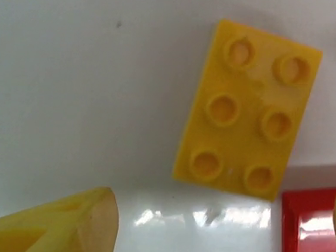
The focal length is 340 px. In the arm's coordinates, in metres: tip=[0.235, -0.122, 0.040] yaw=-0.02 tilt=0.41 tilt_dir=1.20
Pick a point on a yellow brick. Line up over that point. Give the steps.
Yellow brick: at (247, 109)
Where the gripper would land: (223, 198)
Gap right in the image ≈ 0.007 m
Gap up in the image ≈ 0.026 m
Image right, in the arm's axes = (cos(yaw), sin(yaw)) = (cos(-0.02), sin(-0.02)) = (1.000, -0.020)
Image up, in the arm's axes = (-sin(yaw), cos(yaw)) = (0.020, 1.000)
Move = gap right × image right + gap up × image up = 0.007 × (1.000, -0.020) + 0.026 × (0.020, 1.000) = (0.008, 0.026) m
Goal = tip + move = (0.235, -0.122) + (0.008, 0.026) = (0.243, -0.096) m
Distance to move = √(0.008² + 0.026²) = 0.027 m
Lined up already (within 0.02 m)? 0.027 ≥ 0.02, so no
